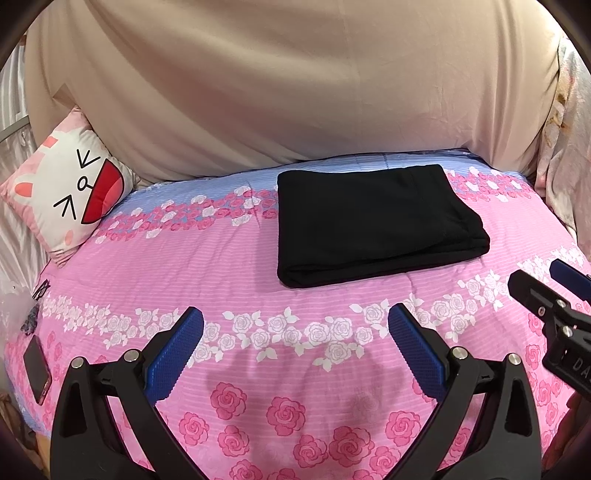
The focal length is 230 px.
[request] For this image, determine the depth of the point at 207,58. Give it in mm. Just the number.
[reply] 271
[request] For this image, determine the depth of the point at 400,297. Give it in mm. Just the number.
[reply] 235
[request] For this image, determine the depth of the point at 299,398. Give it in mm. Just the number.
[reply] 168
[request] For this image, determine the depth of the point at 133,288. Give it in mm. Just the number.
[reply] 287
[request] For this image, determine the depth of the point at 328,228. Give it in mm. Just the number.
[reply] 273
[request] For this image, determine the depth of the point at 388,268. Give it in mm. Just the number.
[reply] 252
